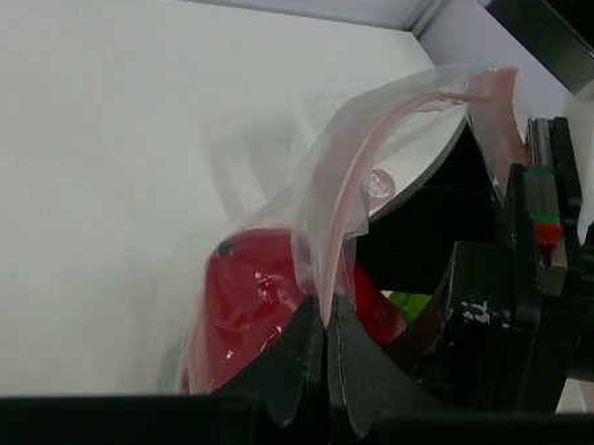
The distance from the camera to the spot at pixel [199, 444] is 32 millimeters.
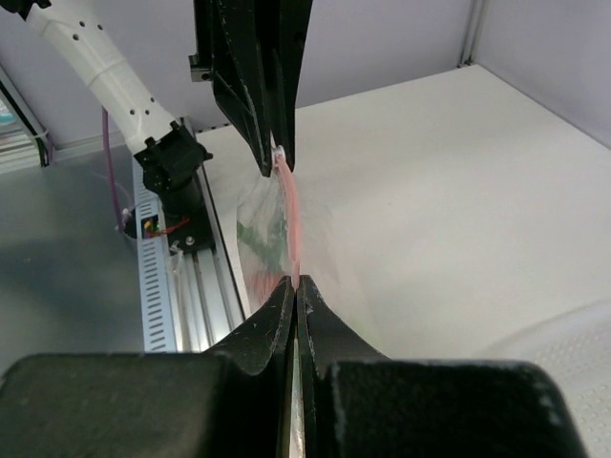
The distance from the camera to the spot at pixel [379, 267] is 536 millimeters.
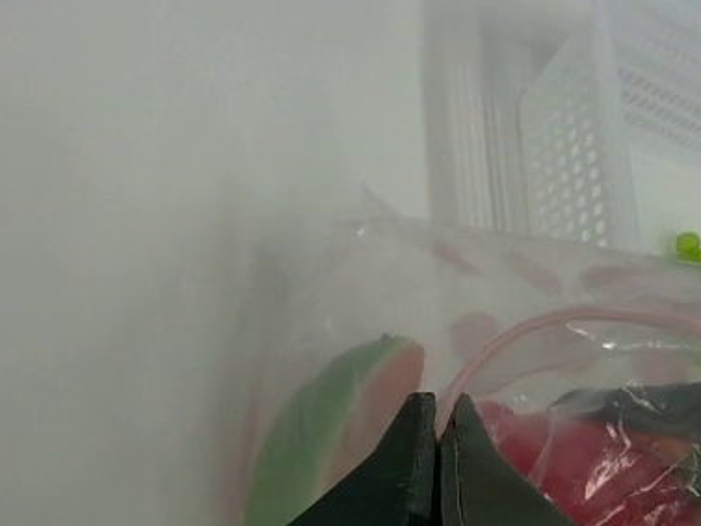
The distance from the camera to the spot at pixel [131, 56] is 350 millimeters.
